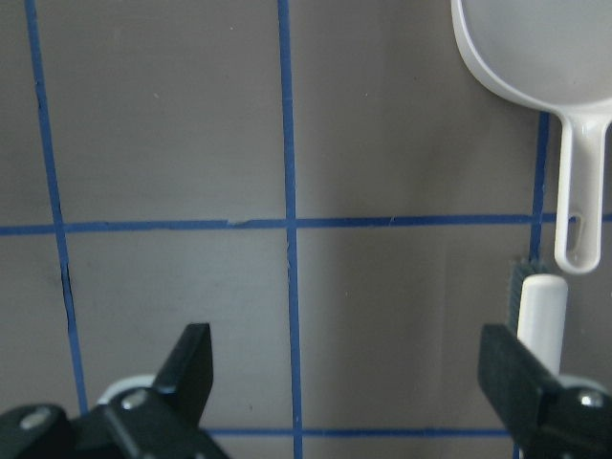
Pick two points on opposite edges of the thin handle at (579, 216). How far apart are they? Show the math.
Real span ~ 14.2 cm
Edges: (576, 274), (586, 115)
Apparent span = sqrt((586 - 576)**2 + (274 - 115)**2) = 159 px
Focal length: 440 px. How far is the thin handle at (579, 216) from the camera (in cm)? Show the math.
Distance = focal length * real span / apparent span = 440 * 14.2 / 159 = 39.3 cm
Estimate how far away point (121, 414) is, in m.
0.09
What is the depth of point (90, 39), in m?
0.42
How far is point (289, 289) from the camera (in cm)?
44.7
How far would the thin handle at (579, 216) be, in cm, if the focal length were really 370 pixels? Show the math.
Distance = focal length * real span / apparent span = 370 * 14.2 / 159 = 33.0 cm
